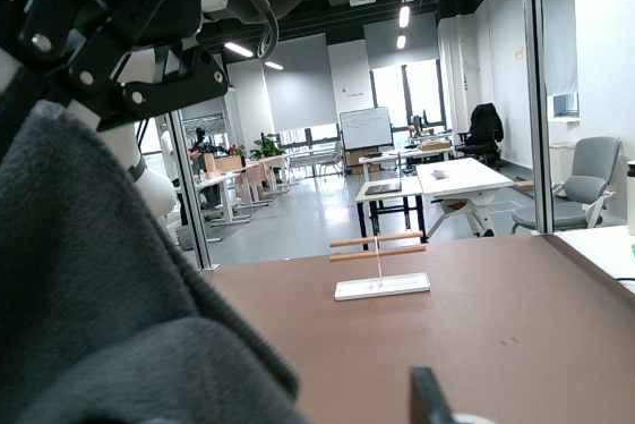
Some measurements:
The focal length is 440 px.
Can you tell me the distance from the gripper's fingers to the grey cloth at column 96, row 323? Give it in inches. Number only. 3.1
